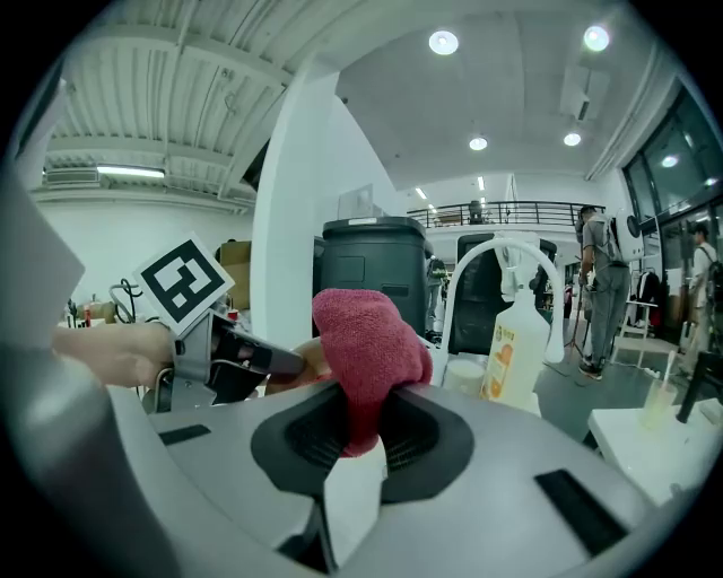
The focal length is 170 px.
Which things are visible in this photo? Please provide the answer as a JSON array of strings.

["gripper", "red cloth", "black-and-white square marker", "dark storage bin", "bottle with orange and white label", "white table", "people", "ceiling lights", "railing", "white pillar"]

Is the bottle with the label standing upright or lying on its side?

The bottle is standing upright.

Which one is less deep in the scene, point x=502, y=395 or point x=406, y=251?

Point x=502, y=395.

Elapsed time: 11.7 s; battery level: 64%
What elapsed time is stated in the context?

The stated elapsed time is 11.7 s.

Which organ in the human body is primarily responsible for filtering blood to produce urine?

The kidneys filter the blood to produce urine.

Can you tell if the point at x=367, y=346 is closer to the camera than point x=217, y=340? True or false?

True.

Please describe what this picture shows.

A fisheye view from a gripper shows its jaws holding a red cloth in a bright indoor workspace, with a dark storage bin, a bottle, a square black-and-white marker and several people in the background.

